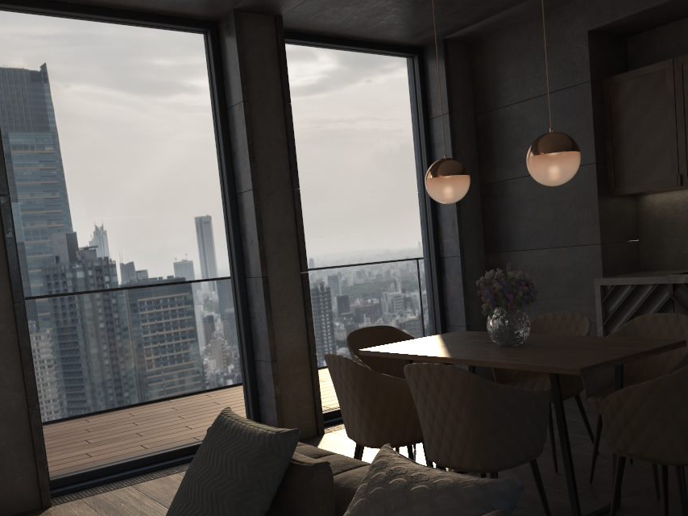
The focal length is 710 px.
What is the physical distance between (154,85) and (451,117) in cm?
246

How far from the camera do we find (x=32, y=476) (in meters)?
4.09

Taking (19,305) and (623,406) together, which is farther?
(19,305)

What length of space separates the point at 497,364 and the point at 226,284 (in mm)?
2601

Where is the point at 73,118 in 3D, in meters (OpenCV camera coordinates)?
(-1.69, -0.86, 4.63)

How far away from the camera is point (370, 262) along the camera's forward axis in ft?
19.3

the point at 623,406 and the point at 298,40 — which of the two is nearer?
the point at 623,406

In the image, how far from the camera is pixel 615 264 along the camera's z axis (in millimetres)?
5401

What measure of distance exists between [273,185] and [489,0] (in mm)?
2036

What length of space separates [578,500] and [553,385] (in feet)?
1.75

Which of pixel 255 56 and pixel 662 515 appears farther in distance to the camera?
pixel 255 56

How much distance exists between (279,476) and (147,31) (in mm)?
3736

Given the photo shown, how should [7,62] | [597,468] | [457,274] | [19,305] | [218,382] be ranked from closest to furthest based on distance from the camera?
1. [597,468]
2. [19,305]
3. [7,62]
4. [218,382]
5. [457,274]

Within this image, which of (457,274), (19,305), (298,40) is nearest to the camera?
(19,305)

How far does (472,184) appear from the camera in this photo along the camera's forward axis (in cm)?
623

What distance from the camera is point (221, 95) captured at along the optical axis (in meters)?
5.18

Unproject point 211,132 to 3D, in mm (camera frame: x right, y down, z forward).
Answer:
(-931, -875, 5160)

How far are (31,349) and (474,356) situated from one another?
2.76m

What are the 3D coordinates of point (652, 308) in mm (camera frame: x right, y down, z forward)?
(2162, 350, 4895)

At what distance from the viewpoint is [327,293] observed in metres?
5.64

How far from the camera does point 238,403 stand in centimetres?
514

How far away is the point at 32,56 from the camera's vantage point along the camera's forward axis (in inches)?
178

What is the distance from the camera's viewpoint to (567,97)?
548cm
